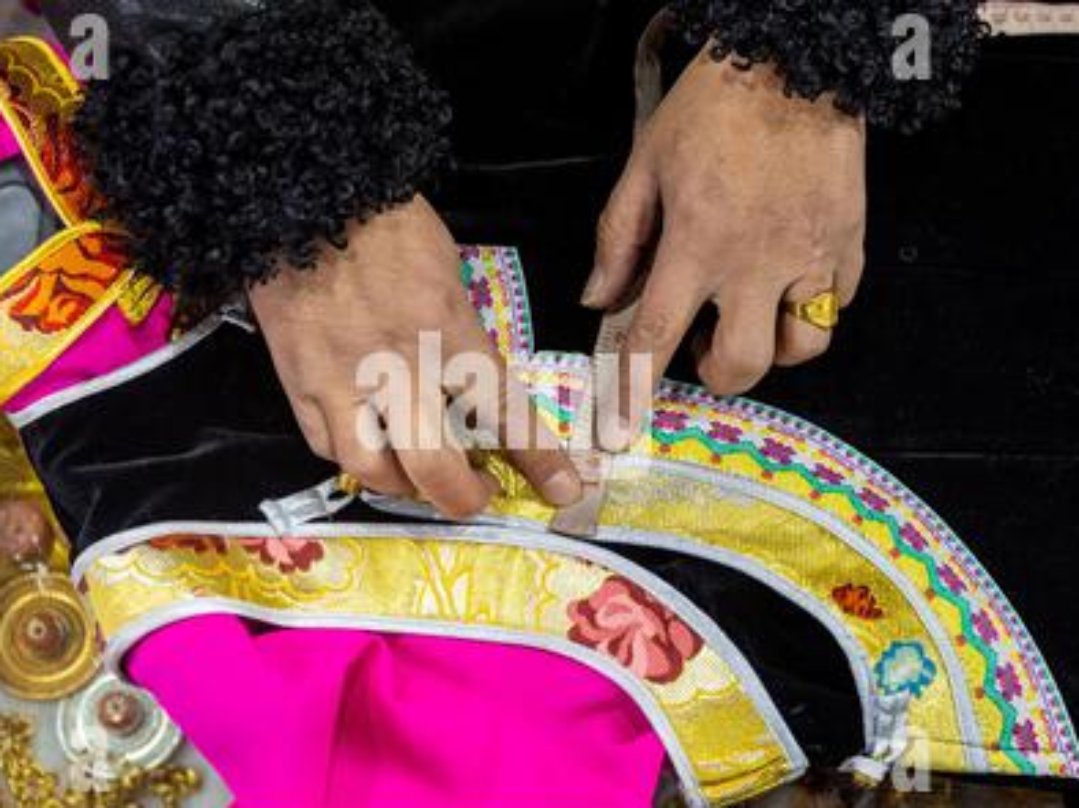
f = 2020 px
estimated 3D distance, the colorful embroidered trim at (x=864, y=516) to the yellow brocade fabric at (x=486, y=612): 0.168 m
